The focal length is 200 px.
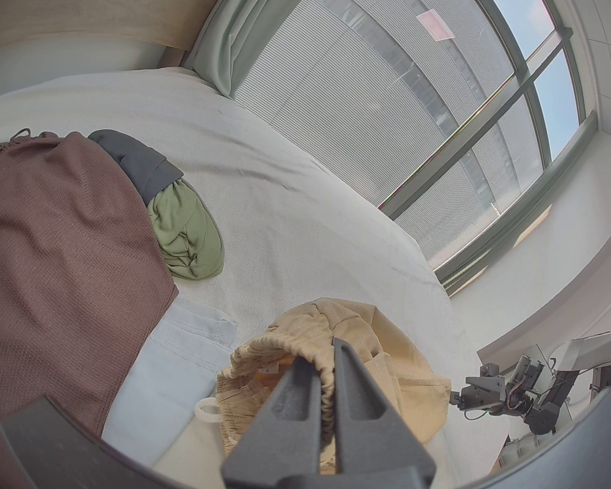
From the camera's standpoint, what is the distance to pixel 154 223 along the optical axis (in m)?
0.217

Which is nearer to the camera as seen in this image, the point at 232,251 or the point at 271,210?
the point at 232,251

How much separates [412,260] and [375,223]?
30.1cm

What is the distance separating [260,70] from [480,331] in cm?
262.3

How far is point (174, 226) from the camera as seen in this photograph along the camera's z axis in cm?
22.9

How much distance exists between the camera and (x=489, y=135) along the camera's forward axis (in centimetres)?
103.5

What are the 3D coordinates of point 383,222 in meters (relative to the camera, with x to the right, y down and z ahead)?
(0.469, -0.131, 1.173)

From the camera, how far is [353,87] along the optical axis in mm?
979

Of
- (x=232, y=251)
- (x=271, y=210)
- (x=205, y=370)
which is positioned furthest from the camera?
(x=271, y=210)

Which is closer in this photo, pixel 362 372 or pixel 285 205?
pixel 362 372

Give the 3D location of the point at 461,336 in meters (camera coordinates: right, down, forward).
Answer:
(0.730, 0.453, 0.766)

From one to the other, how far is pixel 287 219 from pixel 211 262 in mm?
243

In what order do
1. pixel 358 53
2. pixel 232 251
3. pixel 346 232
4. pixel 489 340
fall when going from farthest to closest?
pixel 489 340, pixel 358 53, pixel 346 232, pixel 232 251

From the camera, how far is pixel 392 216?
56.73 inches

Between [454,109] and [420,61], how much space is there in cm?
42.9

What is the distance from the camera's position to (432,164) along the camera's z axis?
4.070ft

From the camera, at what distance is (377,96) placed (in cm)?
101.2

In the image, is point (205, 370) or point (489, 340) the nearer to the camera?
point (205, 370)

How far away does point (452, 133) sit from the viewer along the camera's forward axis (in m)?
1.143

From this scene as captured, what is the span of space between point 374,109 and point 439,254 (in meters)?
1.486

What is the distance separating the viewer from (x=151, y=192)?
0.220 m

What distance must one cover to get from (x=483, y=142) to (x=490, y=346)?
1.764 metres

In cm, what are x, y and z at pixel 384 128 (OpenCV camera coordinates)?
(50.2, -75.1, 114.4)
